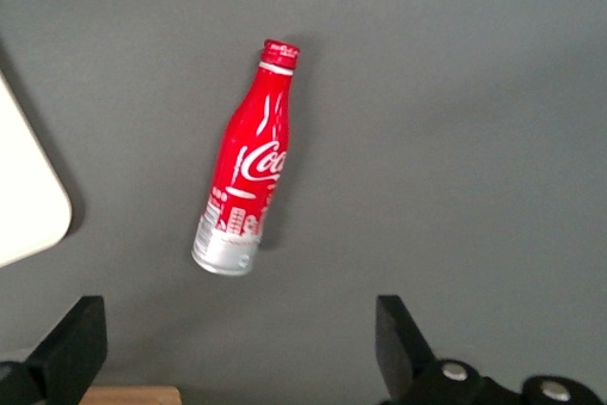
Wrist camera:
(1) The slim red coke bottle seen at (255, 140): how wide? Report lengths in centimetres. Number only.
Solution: 4.7
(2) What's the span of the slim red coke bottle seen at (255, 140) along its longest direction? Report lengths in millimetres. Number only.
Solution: 181
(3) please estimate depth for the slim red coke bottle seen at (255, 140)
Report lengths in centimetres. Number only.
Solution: 32.6
